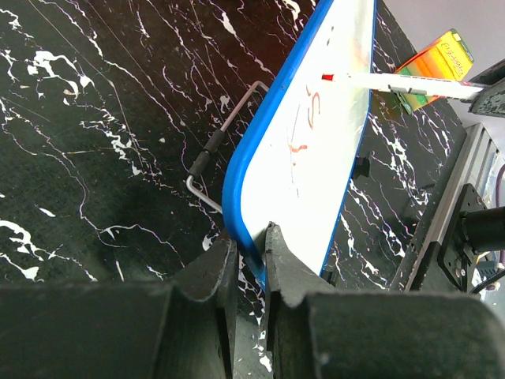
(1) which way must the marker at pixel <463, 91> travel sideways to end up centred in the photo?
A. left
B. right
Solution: A. left
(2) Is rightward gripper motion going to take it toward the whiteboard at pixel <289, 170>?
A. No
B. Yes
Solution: B. Yes
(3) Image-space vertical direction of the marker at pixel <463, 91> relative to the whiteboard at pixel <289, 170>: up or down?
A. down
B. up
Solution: B. up
